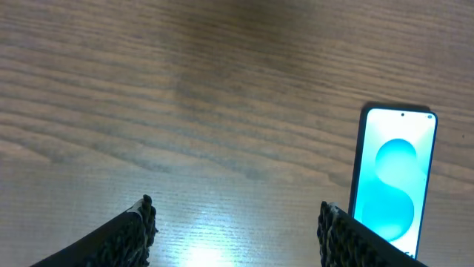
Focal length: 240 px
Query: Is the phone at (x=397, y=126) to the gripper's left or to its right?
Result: Right.
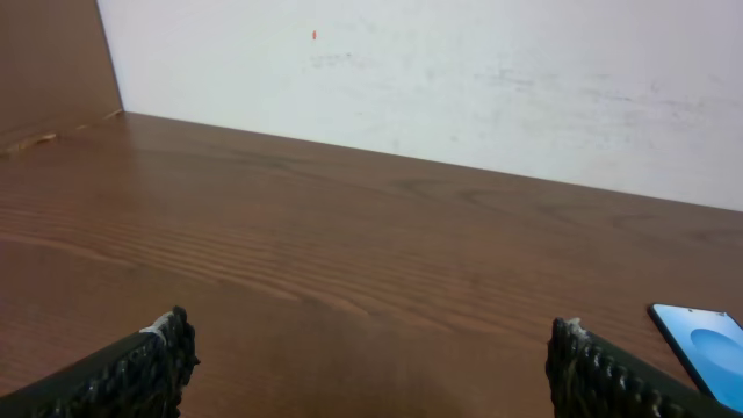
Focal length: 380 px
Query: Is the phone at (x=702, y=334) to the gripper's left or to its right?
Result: Right.
